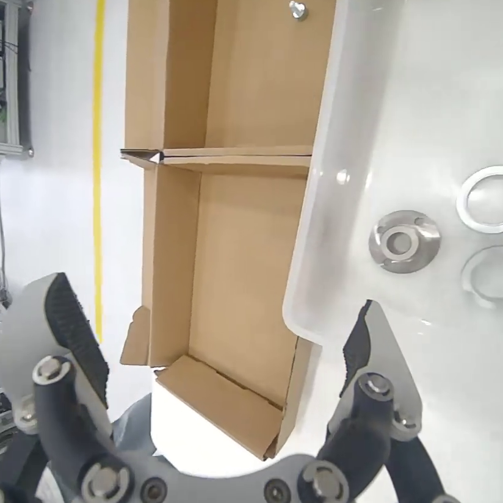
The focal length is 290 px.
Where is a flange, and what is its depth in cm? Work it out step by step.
Location: (403, 242)
Endpoints: (387, 270), (422, 213)
Apparent span = sqrt((422 - 387)**2 + (270 - 213)**2) = 67 px
Real span ~ 5.6 cm
Distance = focal length * real span / apparent span = 290 * 5.6 / 67 = 24.2 cm
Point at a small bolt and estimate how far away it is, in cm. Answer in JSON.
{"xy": [297, 9], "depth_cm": 27.0}
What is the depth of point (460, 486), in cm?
25.9
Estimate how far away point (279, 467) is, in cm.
6.3
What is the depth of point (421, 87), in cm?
22.9
